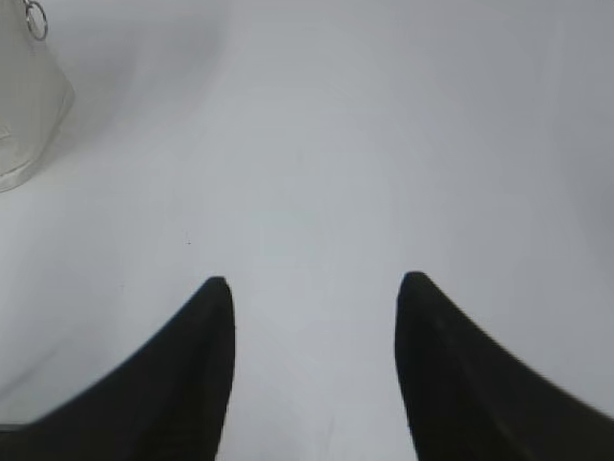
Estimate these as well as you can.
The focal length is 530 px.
What is the depth value of the bag at x=10, y=110 (m)?
The depth is 0.396 metres.
What is the depth value of the spot at pixel x=22, y=219 (m)?
The depth is 0.411 metres.
What is the depth value of the spot at pixel x=186, y=353 (m)?
The depth is 0.088 metres.
What is the depth value of the spot at pixel x=19, y=39 (m)?
The depth is 0.397 metres.
What is the depth value of the spot at pixel x=481, y=195 (m)?
The depth is 0.400 metres.
What is the depth value of the spot at pixel x=28, y=187 (m)?
The depth is 0.430 metres.
The bag at x=10, y=110 is how far from the spot at pixel x=28, y=187 (m)?
It comes to 0.064 metres.
depth of the spot at pixel x=76, y=198
I need it in m.
It's roughly 0.421 metres from the lens.
